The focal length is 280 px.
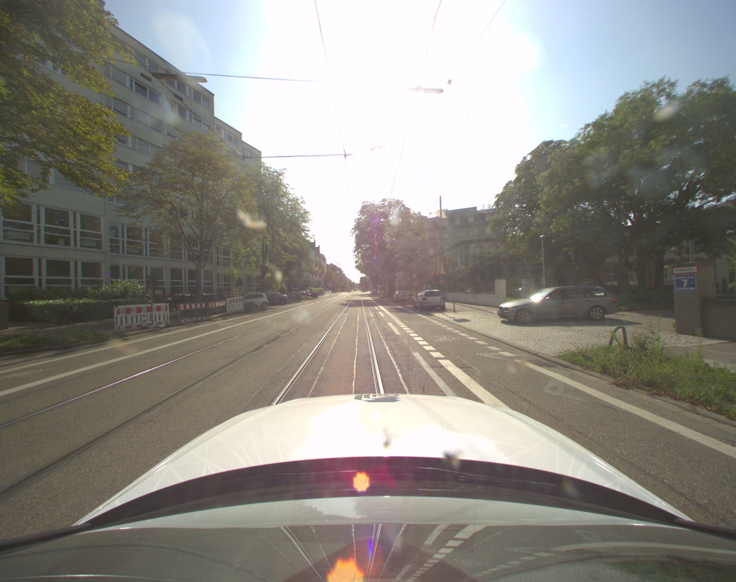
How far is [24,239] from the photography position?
63.0 ft

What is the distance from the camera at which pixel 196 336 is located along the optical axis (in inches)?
379

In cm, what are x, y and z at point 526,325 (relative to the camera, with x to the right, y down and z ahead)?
(602, 141, 1084)

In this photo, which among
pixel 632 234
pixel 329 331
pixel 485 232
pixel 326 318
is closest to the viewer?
pixel 329 331

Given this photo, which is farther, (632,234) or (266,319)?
(632,234)

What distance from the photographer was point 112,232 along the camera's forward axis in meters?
28.4

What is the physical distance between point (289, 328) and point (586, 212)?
774 inches

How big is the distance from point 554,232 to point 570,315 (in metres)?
11.0

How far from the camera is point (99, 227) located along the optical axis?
22.6m

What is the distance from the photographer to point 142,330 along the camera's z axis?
34.6ft

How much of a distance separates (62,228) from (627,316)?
35773 mm

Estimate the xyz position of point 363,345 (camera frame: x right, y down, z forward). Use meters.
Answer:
(-0.27, 1.47, 7.35)

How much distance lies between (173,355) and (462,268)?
38803mm

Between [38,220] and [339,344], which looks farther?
[38,220]

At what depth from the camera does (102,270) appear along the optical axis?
22669 mm

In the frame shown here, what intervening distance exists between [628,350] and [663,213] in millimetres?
16200

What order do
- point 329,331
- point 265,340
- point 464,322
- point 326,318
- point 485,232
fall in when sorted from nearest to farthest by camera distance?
point 265,340, point 329,331, point 464,322, point 326,318, point 485,232

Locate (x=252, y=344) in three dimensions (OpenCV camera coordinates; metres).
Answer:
(-3.36, 1.52, 7.66)

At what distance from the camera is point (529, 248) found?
932 inches

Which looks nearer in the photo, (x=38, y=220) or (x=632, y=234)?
(x=632, y=234)

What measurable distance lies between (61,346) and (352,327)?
8566 mm

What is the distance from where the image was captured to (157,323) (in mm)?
12324

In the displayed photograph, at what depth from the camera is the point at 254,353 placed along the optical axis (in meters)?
6.53
